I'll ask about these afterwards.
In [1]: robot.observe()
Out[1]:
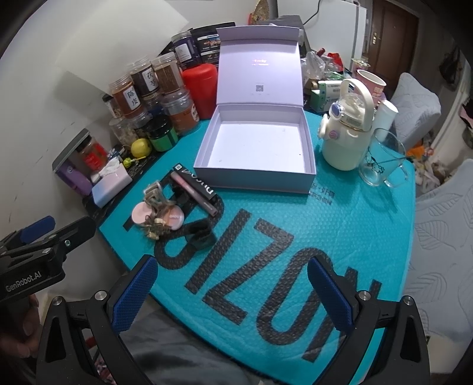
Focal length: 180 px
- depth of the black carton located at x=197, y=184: 34 centimeters
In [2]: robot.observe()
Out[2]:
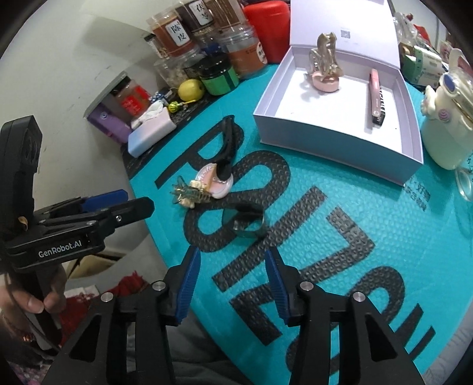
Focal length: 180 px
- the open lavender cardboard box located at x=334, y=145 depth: 19 centimeters
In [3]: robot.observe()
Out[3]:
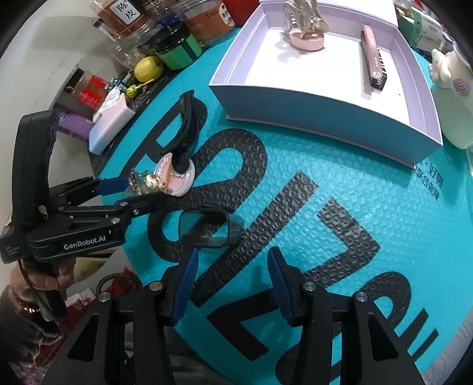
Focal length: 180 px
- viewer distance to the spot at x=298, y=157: 16 centimeters
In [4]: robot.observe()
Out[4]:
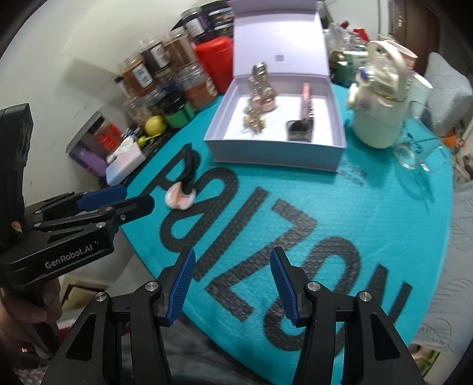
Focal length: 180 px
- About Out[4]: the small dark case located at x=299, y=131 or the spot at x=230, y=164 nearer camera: the small dark case located at x=299, y=131
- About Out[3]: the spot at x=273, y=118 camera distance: 16 centimeters
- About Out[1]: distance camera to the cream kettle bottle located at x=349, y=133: 26 centimeters
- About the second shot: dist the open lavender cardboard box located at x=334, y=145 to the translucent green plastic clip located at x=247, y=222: 14 centimeters
